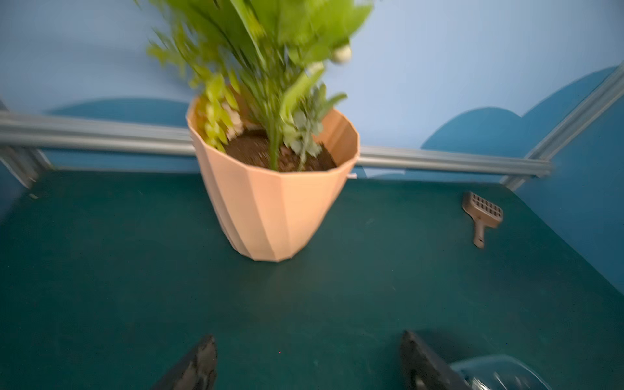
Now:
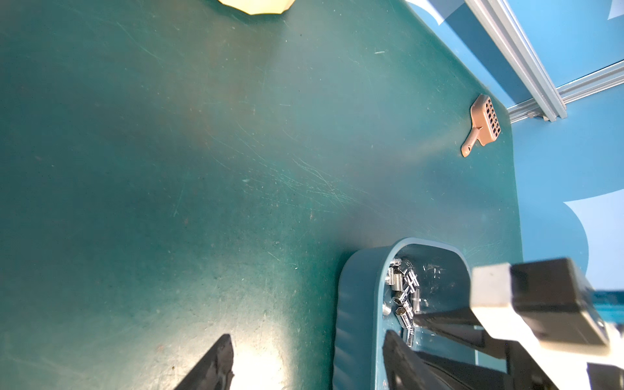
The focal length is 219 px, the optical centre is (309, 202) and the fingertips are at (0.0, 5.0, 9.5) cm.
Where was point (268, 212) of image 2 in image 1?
[337, 381]
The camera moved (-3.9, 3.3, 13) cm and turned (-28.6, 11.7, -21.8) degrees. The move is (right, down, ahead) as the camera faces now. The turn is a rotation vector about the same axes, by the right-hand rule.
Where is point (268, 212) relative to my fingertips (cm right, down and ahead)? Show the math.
In image 1: (337, 381)
Lens distortion: small, but non-square pixels can throw off triangulation
Depth ≈ 18.7 cm
Right of the camera = (x − centre x) × depth ÷ focal length = (268 − 309) × 18.7 ÷ 219 = -3.5 cm
Down from the camera = (y − centre y) × depth ÷ focal length = (212 − 202) × 18.7 ÷ 219 = 0.9 cm
Offset = (right, down, depth) − fingertips = (-3.5, 0.9, 18.7) − (0.0, 5.0, 9.5) = (-3.5, -4.1, 9.2) cm
If I closed now, would that point be between the fingertips? no
